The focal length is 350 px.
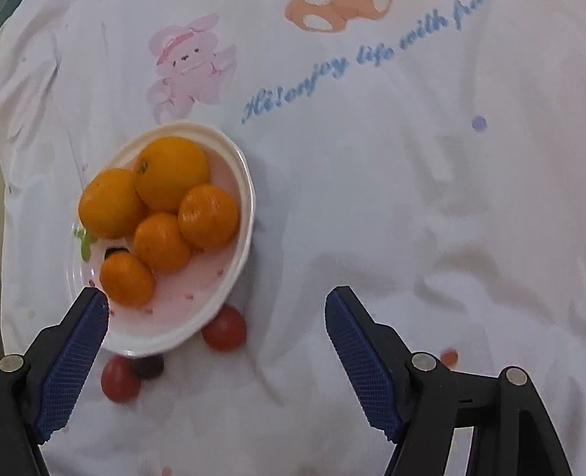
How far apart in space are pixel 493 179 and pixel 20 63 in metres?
0.645

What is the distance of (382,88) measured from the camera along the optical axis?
0.230 m

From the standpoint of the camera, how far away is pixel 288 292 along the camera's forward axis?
0.713 ft

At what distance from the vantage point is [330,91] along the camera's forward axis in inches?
9.54

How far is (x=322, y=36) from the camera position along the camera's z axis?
25.6cm

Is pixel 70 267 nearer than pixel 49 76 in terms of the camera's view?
Yes

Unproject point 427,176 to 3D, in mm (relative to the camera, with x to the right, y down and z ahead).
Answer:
(85, -36, 207)

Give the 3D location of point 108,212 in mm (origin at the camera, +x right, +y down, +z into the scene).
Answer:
(-146, -19, 253)

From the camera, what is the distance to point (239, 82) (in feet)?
0.913

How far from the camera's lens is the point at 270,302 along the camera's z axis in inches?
8.81

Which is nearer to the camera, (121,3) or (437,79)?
(437,79)

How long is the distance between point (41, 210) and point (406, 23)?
1.347 ft

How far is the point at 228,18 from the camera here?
30.6 cm

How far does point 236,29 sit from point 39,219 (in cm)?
29.8

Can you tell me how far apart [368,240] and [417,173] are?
5.2 centimetres

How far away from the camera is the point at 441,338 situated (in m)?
0.177

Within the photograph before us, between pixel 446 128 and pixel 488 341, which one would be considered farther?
pixel 446 128
